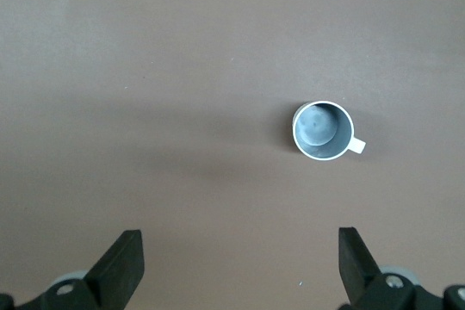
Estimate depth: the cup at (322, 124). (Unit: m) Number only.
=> 0.539
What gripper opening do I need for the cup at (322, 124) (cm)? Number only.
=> 9.5
